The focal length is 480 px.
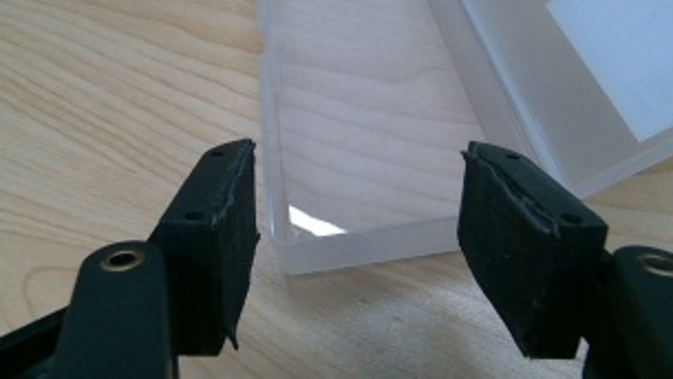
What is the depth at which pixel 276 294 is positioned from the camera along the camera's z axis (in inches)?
5.25

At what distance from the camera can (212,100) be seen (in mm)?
178

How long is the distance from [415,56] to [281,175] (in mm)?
71

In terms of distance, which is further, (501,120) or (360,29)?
(360,29)

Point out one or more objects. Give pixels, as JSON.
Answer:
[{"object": "white label", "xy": [660, 31]}]

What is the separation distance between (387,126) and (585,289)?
98 millimetres

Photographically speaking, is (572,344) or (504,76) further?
(504,76)

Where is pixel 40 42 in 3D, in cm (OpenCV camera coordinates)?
(-13.5, -6.7, 21.0)

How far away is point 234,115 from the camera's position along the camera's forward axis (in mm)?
172

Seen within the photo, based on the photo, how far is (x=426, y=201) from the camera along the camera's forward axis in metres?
0.145

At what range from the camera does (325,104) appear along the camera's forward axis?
6.72 inches

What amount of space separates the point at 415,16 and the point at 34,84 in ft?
0.530

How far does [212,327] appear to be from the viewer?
7.7 cm

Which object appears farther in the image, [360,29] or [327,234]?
[360,29]

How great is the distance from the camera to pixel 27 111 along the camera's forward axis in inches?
7.28

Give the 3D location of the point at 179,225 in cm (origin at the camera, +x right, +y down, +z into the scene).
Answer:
(-2.4, 0.5, 7.2)

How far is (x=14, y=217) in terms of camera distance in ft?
0.514
